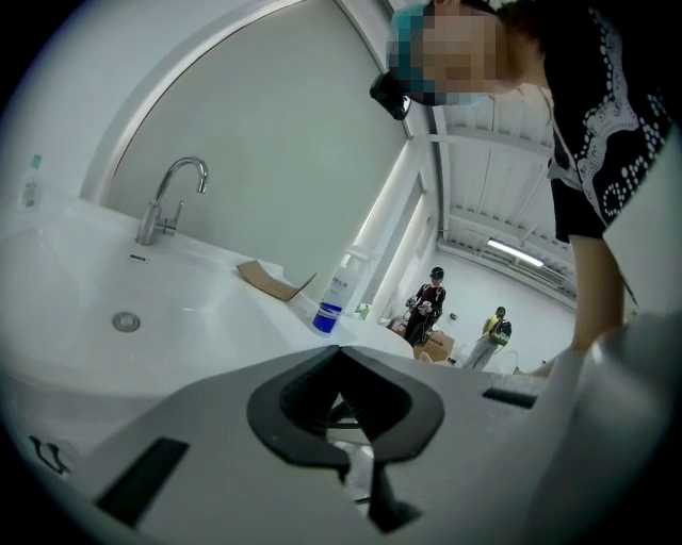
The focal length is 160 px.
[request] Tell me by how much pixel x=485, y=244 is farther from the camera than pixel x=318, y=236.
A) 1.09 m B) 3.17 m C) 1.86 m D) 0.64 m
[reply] C
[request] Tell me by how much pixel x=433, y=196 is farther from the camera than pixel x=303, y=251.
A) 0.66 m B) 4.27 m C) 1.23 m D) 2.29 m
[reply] C
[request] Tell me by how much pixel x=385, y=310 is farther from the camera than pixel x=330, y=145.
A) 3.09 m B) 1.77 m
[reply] B
